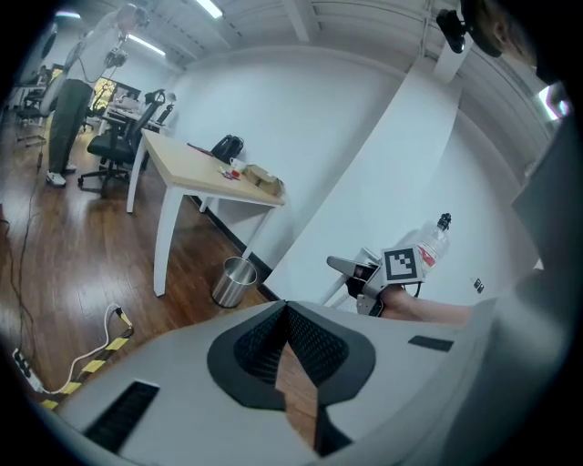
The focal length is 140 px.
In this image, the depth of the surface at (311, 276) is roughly 101.0 cm.
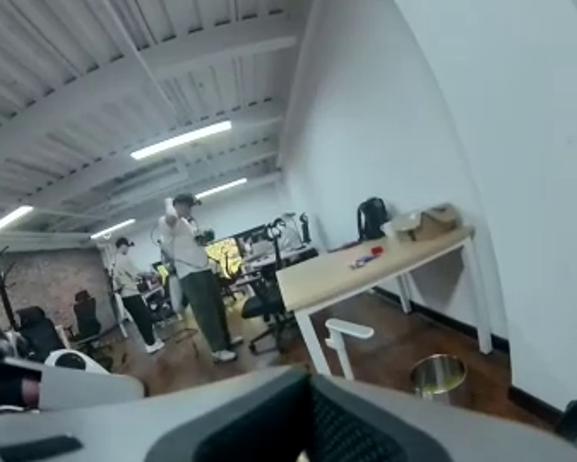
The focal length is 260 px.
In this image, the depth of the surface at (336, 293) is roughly 105.9 cm.
